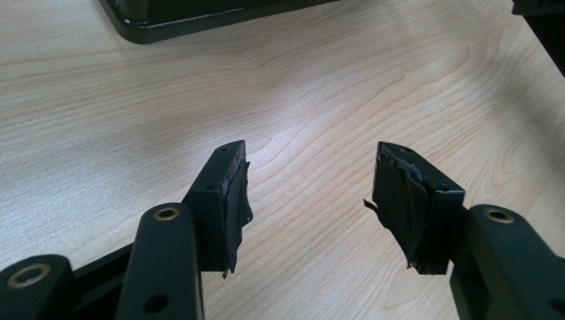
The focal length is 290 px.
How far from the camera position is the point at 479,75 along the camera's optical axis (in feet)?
1.07

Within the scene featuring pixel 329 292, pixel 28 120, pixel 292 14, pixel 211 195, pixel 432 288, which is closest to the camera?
pixel 211 195

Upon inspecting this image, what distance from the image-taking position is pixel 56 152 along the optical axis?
13.4 cm

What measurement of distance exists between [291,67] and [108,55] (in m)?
0.12

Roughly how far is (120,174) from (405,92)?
0.23m

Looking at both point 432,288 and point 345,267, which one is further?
point 432,288

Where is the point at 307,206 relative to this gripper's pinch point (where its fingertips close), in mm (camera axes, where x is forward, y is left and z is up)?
(68, -5, -22)

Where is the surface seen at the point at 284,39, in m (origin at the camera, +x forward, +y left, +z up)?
(0.217, -0.002, 0.090)

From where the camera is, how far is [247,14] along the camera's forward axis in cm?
20.1

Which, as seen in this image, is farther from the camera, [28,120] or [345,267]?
[345,267]

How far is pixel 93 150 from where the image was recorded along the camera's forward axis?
0.14 metres

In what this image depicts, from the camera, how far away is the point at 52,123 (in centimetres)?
13.7

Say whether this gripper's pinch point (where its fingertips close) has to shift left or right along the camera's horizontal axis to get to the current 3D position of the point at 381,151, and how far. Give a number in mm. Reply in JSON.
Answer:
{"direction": "right", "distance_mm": 24}

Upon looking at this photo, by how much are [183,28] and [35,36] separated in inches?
2.91

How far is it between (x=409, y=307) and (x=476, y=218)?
153 mm

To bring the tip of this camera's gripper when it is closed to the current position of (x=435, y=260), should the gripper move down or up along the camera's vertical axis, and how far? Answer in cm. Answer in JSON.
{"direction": "down", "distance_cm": 2.1}

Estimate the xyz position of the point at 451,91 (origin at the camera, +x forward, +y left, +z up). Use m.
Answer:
(0.289, -0.172, 0.069)

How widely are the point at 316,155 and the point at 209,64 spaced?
91 millimetres

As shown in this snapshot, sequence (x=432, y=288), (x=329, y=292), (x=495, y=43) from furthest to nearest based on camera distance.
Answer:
(x=495, y=43), (x=432, y=288), (x=329, y=292)

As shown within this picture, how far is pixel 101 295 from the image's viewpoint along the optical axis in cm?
6.0

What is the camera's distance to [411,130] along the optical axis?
0.801 feet

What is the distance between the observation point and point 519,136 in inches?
12.56

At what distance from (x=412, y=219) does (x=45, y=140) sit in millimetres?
158

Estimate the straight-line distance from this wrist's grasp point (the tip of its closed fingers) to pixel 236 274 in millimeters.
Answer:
74

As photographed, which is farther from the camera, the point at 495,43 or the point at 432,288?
the point at 495,43

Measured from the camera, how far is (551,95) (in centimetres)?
39.1

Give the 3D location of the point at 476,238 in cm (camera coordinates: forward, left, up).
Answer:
(6.4, -4.3, -1.8)
